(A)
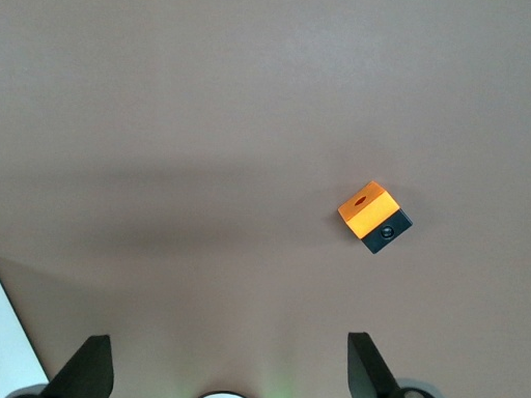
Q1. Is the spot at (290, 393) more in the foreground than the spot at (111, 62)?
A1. Nope.

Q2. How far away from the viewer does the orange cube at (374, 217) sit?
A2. Around 56.5 centimeters.

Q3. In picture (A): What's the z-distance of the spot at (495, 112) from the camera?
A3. 59.9 centimeters, roughly.

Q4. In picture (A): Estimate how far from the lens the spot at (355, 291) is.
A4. The depth is 67.4 centimeters.

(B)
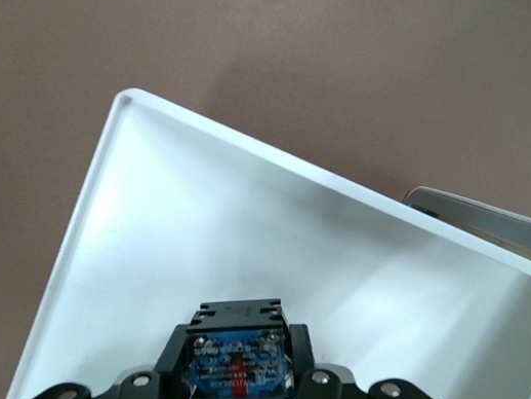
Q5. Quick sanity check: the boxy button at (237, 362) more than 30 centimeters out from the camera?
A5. Nope.

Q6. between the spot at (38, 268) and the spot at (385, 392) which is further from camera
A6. It's the spot at (38, 268).

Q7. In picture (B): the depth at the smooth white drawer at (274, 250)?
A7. The depth is 20.8 centimeters.

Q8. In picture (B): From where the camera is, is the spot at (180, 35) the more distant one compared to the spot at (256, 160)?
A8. Yep.

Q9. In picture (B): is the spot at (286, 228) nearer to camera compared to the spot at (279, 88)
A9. Yep.

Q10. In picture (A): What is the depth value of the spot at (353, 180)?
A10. That's 62.6 centimeters.

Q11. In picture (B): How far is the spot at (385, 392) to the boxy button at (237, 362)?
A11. Roughly 4.9 centimeters in a straight line.

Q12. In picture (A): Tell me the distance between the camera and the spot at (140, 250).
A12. Somewhere near 65.8 centimeters.

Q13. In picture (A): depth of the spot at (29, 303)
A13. I'd say 68.3 centimeters.

